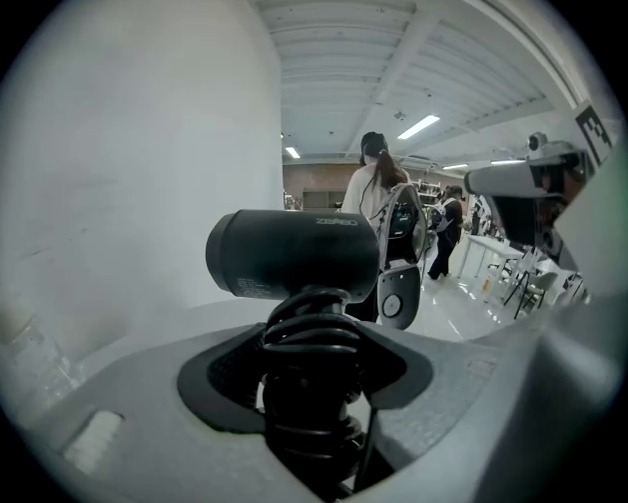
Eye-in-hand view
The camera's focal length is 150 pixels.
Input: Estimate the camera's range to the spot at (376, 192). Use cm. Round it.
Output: 78
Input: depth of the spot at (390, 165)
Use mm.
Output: 734
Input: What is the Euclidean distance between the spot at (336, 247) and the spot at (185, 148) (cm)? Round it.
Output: 48
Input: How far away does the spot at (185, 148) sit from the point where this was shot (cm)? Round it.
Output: 28
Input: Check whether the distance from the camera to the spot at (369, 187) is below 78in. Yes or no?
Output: yes
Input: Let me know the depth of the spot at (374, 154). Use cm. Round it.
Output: 83
